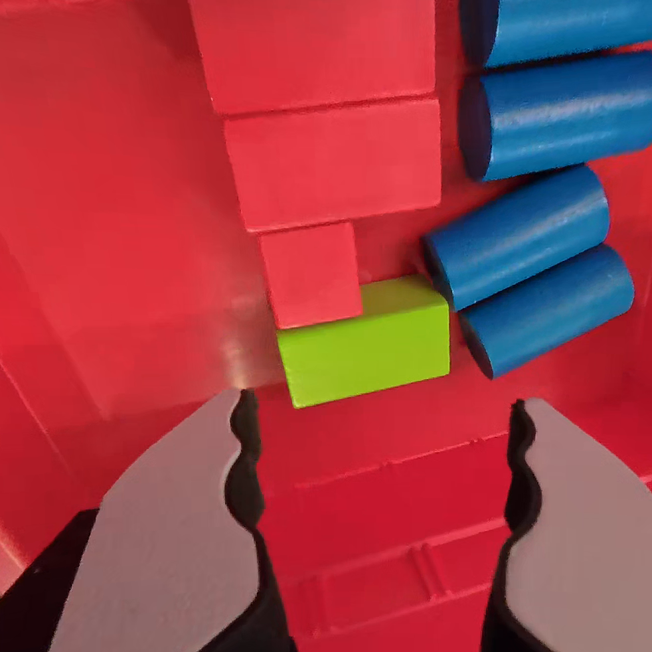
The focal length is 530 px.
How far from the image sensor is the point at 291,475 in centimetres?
24.2

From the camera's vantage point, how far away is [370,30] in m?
0.156

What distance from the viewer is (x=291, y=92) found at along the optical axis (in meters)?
0.157

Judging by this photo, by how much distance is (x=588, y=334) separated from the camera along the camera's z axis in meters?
0.240

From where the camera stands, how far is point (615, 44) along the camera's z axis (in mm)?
173

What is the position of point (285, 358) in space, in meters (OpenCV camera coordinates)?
(-0.013, 0.014, 0.185)

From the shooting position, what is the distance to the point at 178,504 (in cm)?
8.7

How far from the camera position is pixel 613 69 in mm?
174

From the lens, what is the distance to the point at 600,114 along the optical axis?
174 mm

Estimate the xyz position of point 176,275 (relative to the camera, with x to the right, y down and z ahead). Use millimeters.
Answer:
(-50, -14, 200)

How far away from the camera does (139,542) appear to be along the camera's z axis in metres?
0.080

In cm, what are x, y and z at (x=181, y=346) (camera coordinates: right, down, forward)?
(-5.3, 1.1, 21.0)
